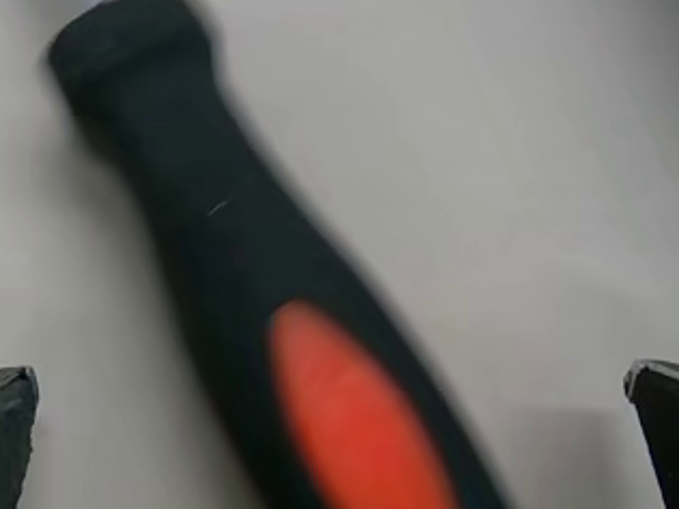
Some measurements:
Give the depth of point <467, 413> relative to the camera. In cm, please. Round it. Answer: 11
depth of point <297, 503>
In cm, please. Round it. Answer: 10
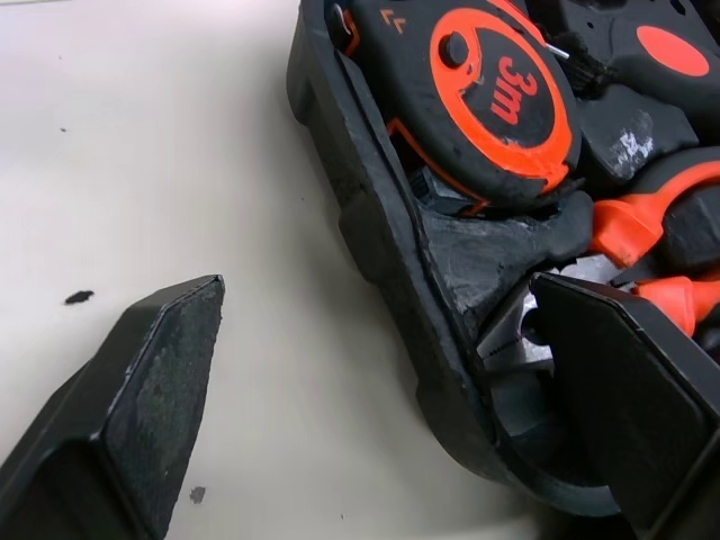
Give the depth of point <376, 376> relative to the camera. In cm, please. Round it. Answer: 11
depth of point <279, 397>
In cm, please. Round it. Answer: 10
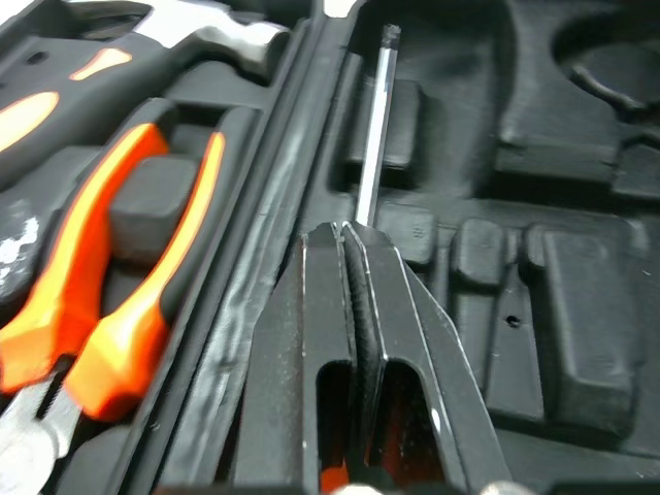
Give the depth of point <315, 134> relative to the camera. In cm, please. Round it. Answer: 12
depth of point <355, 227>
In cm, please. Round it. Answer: 9
